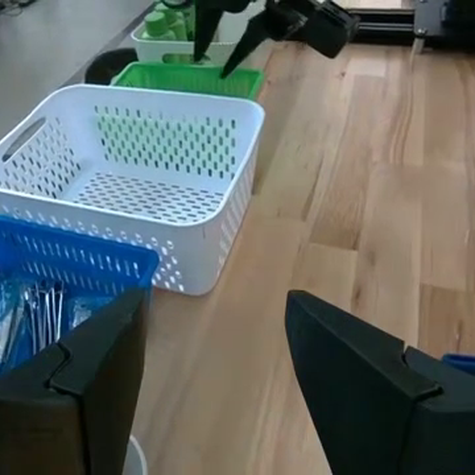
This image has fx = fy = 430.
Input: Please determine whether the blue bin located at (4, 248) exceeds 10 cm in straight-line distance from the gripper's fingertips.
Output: yes
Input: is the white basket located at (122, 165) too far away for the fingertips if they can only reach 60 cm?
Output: no
